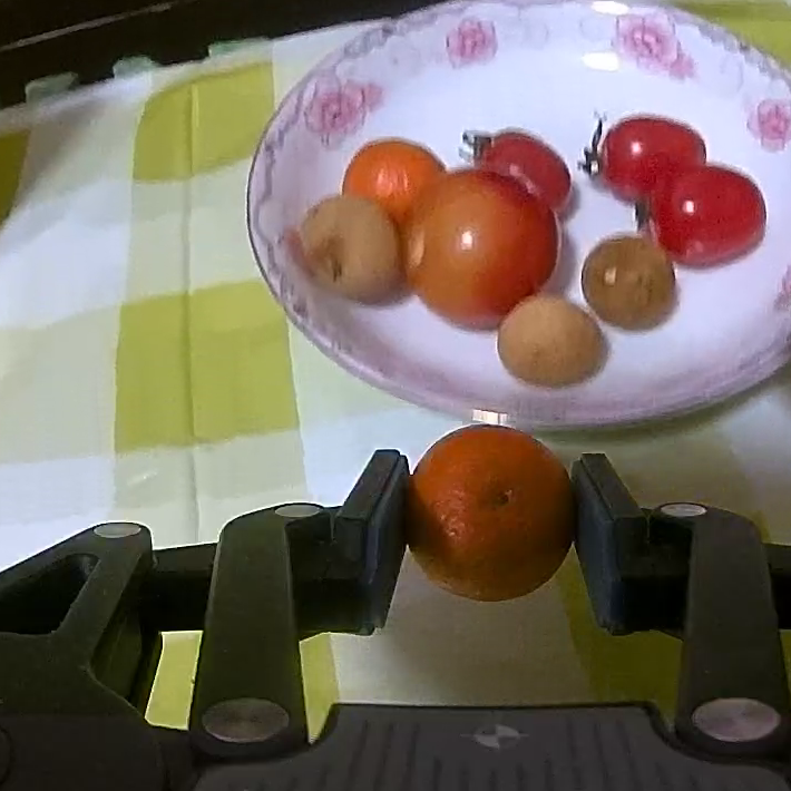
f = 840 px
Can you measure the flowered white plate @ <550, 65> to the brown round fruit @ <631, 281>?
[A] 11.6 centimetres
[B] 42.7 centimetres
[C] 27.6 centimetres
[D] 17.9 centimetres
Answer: [A] 11.6 centimetres
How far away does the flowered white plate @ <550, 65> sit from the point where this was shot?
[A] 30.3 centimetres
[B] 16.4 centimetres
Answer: [A] 30.3 centimetres
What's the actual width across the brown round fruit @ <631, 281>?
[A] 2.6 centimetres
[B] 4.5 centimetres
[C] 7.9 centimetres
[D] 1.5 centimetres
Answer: [A] 2.6 centimetres
